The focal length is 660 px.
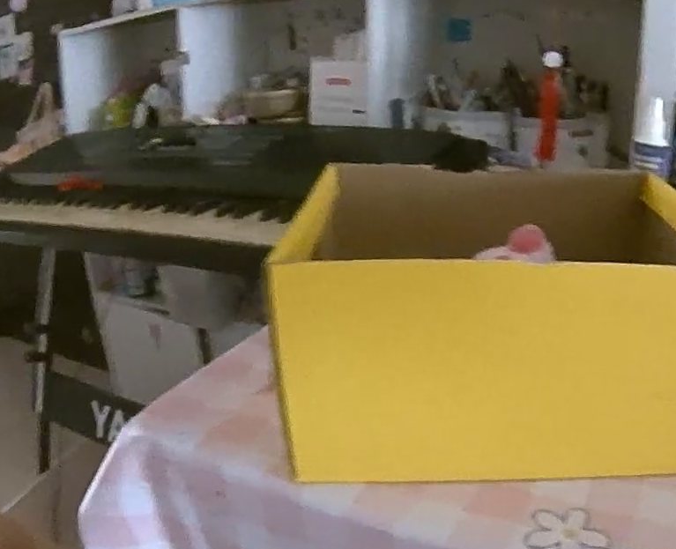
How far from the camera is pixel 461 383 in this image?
28.5cm

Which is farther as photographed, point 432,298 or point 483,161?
point 483,161

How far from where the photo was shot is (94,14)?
1553mm

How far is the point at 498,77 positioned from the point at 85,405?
3.090ft

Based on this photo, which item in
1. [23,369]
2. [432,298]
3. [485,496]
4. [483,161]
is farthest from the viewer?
[23,369]

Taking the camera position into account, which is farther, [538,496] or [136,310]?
[136,310]

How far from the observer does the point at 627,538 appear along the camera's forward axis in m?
0.26

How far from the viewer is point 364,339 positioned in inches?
11.10

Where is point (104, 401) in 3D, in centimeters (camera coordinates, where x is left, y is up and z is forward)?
(43.9, -21.4, 115.3)

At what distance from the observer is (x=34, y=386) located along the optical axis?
49.50 inches

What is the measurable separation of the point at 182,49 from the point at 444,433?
1.00 m

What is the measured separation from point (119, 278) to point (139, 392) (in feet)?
0.90

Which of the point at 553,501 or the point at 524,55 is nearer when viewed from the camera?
the point at 553,501

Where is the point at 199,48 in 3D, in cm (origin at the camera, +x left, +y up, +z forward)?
(26.3, 41.7, 114.2)

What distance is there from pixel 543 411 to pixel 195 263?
51.7 centimetres

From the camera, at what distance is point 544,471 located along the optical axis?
301mm

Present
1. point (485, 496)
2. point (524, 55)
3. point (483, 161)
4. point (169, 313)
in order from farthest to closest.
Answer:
1. point (169, 313)
2. point (524, 55)
3. point (483, 161)
4. point (485, 496)

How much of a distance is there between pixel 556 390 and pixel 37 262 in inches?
82.37

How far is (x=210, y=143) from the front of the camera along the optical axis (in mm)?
987

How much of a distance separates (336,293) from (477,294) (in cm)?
5.8

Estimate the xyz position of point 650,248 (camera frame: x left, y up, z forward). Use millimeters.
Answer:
(-216, 25, 425)

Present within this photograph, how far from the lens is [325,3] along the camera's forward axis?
1.21 m

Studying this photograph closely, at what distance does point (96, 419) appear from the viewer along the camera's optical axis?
1164mm
